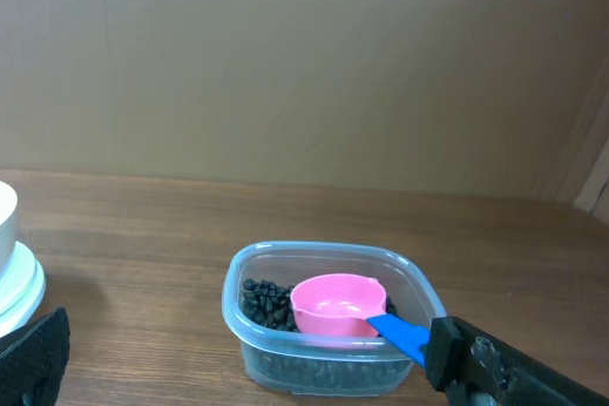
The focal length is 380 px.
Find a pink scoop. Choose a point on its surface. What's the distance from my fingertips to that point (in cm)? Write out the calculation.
Where the fingertips would meet: pixel (253, 333), depth: about 9.5 cm
Pink scoop: pixel (337, 299), depth: about 32.2 cm
Forward = object depth - fingertip depth = 32.2 - 9.5 = 22.7 cm
Right of the fingertips: about 7.1 cm
Down from the fingertips: about 5.5 cm
Straight-line distance = sqrt(forward^2 + right^2 + down^2) = sqrt(22.7^2 + 7.1^2 + 5.5^2) = 24.4 cm
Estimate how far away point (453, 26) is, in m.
0.530
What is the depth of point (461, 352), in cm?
8.4
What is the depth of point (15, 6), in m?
0.528
